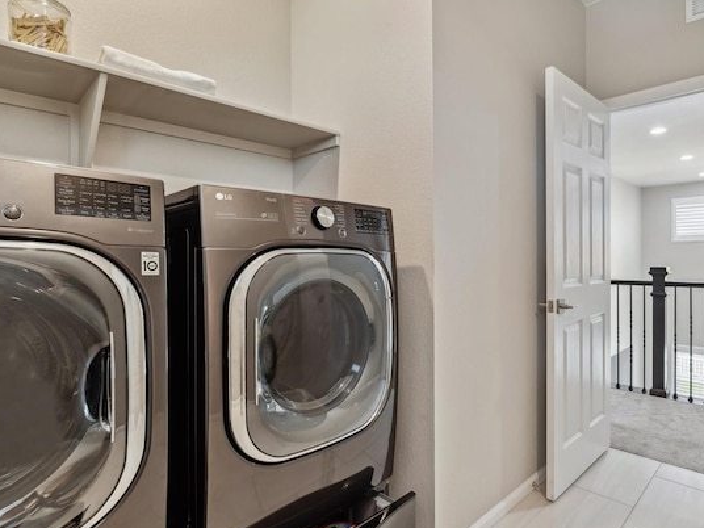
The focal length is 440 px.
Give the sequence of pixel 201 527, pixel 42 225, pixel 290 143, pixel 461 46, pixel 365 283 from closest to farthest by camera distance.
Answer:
pixel 42 225, pixel 201 527, pixel 365 283, pixel 461 46, pixel 290 143

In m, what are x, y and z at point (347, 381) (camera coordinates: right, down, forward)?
(-0.01, 0.38, 1.40)

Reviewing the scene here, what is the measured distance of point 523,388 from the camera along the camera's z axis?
6.74 ft

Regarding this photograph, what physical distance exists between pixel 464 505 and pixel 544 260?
4.04 ft

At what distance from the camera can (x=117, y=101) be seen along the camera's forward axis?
5.07 ft

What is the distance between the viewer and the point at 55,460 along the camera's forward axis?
89 cm

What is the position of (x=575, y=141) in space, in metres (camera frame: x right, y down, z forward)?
(1.14, -0.63, 2.18)

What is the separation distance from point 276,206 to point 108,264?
1.44ft

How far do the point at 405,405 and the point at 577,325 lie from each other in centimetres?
111

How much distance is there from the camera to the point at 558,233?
6.60 ft

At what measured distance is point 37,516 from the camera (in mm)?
871

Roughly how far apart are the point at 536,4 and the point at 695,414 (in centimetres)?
312

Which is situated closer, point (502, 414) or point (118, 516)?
point (118, 516)

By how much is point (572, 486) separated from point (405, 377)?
1217mm

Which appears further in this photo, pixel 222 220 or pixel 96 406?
pixel 222 220

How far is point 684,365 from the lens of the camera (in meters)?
7.58

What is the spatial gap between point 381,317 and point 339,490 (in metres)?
0.56

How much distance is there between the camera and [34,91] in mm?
1458

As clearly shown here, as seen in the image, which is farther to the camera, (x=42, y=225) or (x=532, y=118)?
(x=532, y=118)

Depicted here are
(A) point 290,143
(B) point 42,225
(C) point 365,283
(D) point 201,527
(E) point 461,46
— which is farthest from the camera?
(A) point 290,143

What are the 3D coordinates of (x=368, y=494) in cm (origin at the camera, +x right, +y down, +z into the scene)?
(6, 79, 148)

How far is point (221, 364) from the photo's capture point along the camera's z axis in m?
1.08

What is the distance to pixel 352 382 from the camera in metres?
1.41
